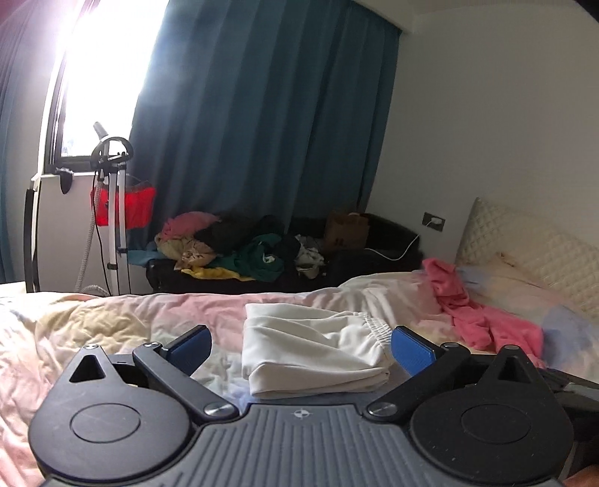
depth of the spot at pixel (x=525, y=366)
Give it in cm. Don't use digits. seven centimetres
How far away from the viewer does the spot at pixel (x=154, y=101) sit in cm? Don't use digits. one hundred thirty-one centimetres
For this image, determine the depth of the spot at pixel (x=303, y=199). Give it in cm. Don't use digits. two hundred four centimetres
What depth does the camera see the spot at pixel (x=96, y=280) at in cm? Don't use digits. one hundred fifty-two centimetres
